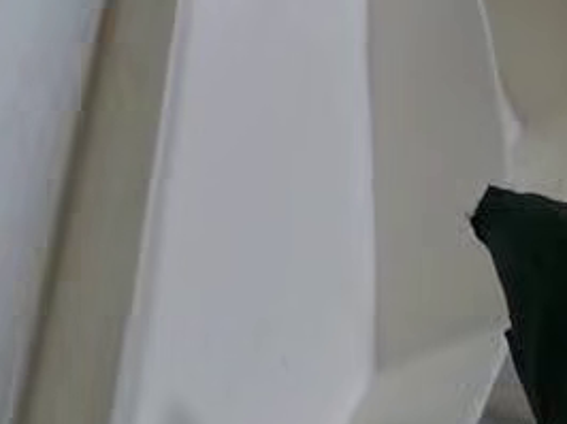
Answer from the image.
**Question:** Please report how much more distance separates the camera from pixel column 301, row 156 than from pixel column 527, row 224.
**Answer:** 102 millimetres more distance.

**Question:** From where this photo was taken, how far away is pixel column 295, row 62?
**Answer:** Roughly 208 millimetres.

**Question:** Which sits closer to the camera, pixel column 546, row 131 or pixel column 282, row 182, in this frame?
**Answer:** Pretty sure it's pixel column 282, row 182.

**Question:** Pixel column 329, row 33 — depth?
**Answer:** That's 219 millimetres.

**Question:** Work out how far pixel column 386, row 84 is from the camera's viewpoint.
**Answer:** 215 millimetres, roughly.

